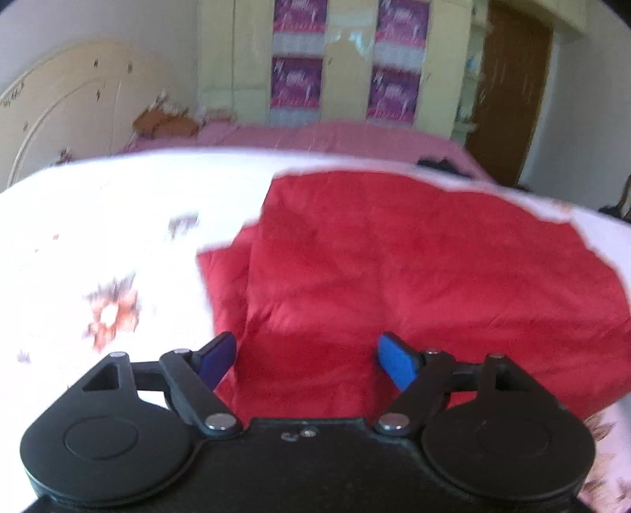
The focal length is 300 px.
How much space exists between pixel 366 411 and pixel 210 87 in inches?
92.66

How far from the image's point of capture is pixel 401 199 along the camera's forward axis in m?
0.252

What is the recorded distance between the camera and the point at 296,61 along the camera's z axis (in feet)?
5.561

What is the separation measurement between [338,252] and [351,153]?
3.618 ft

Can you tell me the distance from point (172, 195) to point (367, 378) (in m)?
0.318

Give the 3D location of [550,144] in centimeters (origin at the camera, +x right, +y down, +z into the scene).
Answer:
(237.0, -123.5, 199.1)

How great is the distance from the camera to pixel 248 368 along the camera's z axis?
0.151 meters

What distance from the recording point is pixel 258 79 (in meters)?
1.793

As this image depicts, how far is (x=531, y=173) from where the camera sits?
237.8cm

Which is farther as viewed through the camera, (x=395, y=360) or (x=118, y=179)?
(x=118, y=179)

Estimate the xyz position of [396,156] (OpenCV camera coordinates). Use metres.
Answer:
(0.379, -0.498, 1.198)

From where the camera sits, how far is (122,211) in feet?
0.995

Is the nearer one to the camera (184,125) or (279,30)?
(184,125)

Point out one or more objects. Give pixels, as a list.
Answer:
- cream headboard (59, 111)
- jacket (414, 276)

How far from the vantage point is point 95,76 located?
789 millimetres

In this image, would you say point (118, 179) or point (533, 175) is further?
point (533, 175)

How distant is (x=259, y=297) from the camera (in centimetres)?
16.5

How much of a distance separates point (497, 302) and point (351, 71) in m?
2.105
